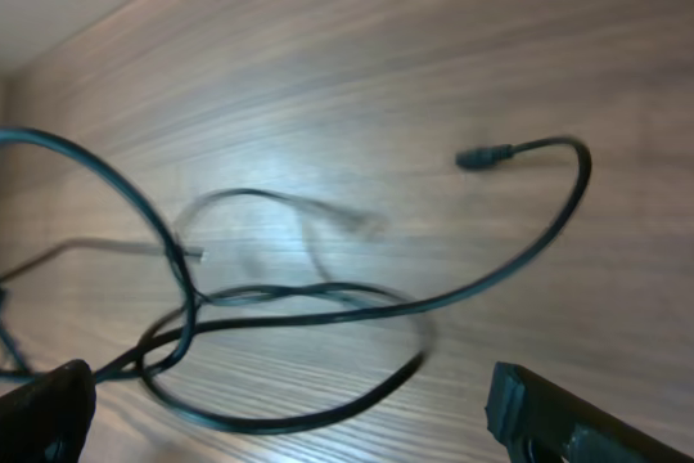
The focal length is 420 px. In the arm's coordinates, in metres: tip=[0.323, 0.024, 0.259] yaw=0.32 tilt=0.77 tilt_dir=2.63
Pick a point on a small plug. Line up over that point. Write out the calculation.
Small plug: at (480, 158)
Spot straight below the gripper: (490, 309)
Offset right in the image ≈ -0.003 m
Offset up in the image ≈ 0.119 m
Image right, in the arm's axes = (cos(yaw), sin(yaw)) = (cos(0.32), sin(0.32)) = (0.949, 0.315)
Image up, in the arm's axes = (-sin(yaw), cos(yaw)) = (-0.315, 0.949)
Move = offset right × image right + offset up × image up = -0.003 × (0.949, 0.315) + 0.119 × (-0.315, 0.949) = (-0.040, 0.112) m
New position = tip + move = (0.323, 0.024) + (-0.040, 0.112) = (0.283, 0.136) m
Length of the move = √((-0.040)² + 0.112²) = 0.119 m
Lined up before the move (within 0.02 m)? 0.119 ≥ 0.02, so no
